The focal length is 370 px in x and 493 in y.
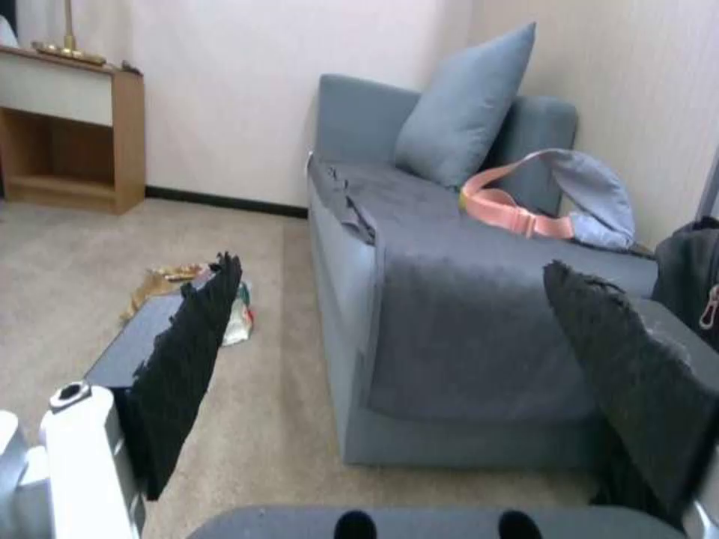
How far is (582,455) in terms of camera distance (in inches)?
26.97

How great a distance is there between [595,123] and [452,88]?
19.18 inches

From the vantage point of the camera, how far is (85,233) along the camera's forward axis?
1305 mm

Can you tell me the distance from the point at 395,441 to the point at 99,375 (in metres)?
0.623

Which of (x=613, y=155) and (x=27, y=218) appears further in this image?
(x=27, y=218)

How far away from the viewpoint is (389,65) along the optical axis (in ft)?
6.278

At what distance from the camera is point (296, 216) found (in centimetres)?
200.2

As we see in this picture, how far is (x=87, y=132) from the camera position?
1.677 metres

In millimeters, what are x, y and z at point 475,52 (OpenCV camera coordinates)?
(427, -611, 1339)

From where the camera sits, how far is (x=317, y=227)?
1.122m

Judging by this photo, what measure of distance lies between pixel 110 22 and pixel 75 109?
1.509 ft

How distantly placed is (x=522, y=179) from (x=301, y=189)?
45.54 inches

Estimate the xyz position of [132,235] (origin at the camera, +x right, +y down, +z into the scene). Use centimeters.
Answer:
(-86.1, -10.5, 137.0)

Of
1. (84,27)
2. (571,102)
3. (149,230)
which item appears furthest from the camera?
(84,27)

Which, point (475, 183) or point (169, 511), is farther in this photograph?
point (475, 183)

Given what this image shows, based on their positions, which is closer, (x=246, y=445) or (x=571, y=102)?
(x=246, y=445)

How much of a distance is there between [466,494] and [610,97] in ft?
3.181

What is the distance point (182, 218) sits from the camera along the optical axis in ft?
5.396

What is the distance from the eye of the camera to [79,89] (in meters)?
1.398

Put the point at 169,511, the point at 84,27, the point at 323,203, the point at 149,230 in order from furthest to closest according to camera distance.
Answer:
the point at 84,27, the point at 149,230, the point at 323,203, the point at 169,511

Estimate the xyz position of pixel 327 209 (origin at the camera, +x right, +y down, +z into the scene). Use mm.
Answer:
(-79, -115, 884)

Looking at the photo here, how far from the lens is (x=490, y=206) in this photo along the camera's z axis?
875 millimetres

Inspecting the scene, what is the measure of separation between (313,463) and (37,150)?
5.669 ft
